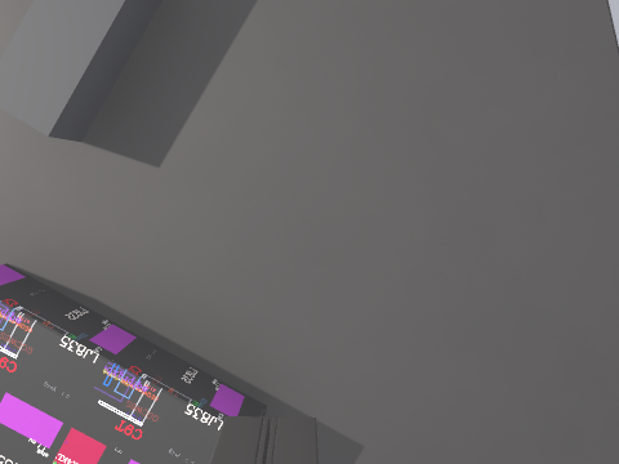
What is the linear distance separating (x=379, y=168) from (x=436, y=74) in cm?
4.8

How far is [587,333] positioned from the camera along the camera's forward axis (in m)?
0.25

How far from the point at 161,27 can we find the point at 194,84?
2.8 cm

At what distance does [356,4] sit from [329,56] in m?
0.03

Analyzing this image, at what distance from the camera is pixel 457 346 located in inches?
10.04

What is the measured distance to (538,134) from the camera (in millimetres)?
246

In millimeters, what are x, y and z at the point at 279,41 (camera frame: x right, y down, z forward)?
(-13, -83, 245)

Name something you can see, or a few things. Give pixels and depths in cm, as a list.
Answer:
- box [59,382]: 22.3 cm

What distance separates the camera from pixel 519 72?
0.799ft

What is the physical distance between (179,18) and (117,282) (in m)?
0.12

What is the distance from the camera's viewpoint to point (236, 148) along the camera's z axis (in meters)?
0.25

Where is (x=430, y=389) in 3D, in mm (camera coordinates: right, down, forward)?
(56, 73, 257)

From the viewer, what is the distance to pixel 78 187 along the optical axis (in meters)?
0.25

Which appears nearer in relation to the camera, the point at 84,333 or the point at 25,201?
the point at 84,333

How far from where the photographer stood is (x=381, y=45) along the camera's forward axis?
244 mm

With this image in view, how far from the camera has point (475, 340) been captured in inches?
10.02
